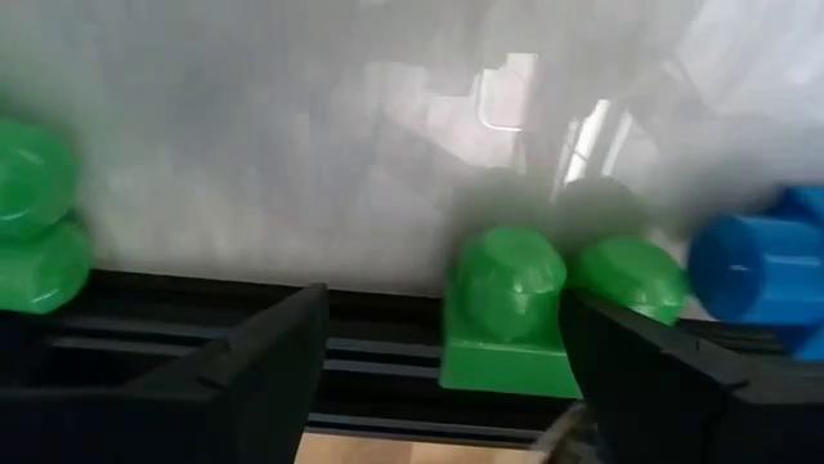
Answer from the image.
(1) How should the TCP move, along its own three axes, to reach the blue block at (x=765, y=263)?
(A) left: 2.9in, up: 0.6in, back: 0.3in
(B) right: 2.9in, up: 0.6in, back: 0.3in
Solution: (B)
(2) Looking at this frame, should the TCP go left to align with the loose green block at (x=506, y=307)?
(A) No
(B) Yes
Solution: (A)
